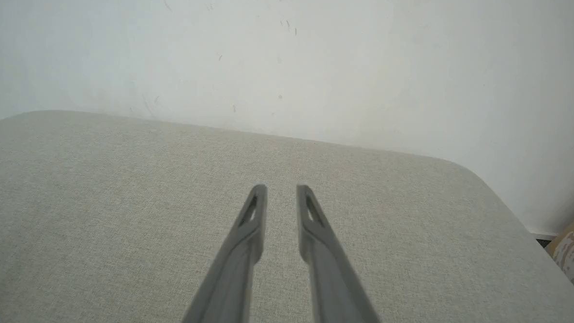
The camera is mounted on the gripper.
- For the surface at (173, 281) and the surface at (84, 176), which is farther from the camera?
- The surface at (84, 176)
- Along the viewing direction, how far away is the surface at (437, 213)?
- 344 mm
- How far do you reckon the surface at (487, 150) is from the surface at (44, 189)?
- 902 mm
